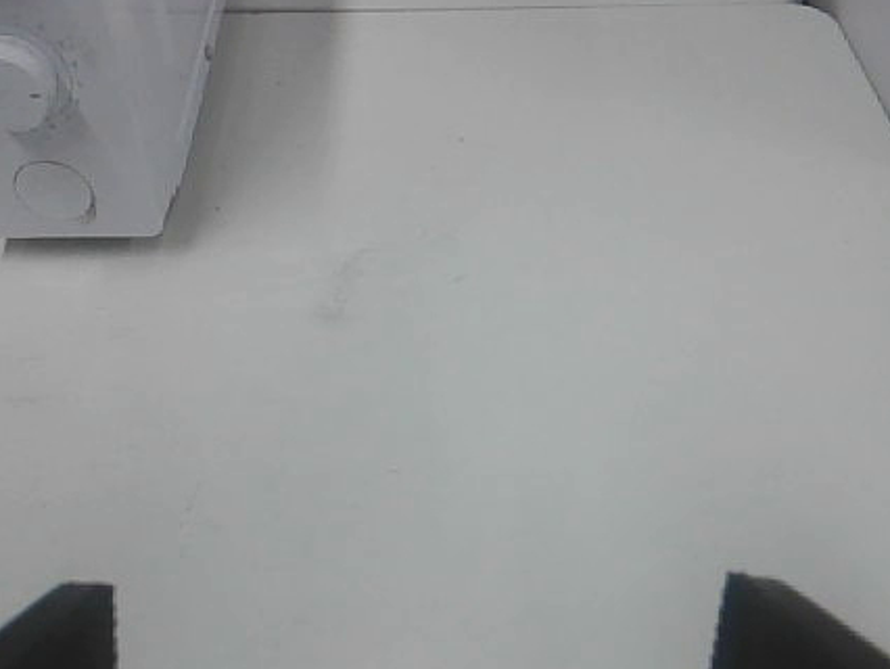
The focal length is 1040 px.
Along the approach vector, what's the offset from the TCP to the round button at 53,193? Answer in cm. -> 40.3 cm.
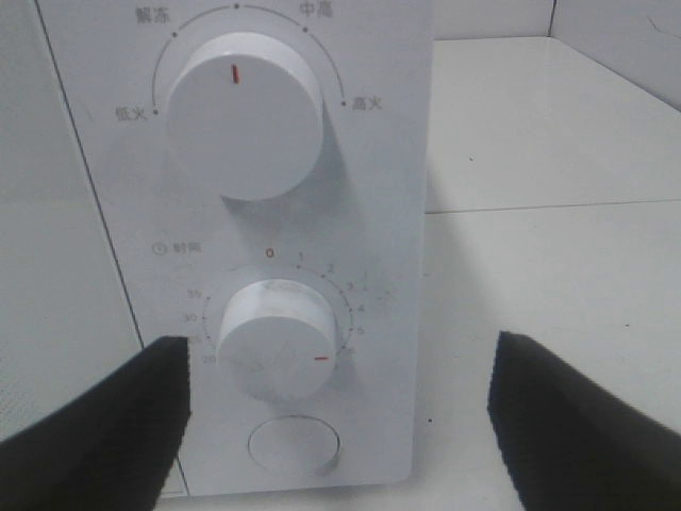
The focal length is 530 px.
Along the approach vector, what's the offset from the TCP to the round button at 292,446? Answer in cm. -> 6.5 cm.
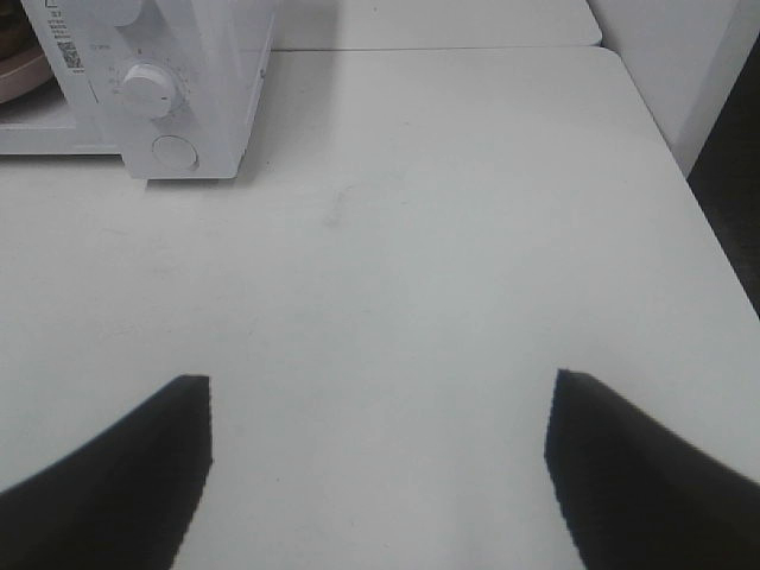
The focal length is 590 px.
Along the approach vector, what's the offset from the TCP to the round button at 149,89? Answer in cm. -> 35.5 cm.
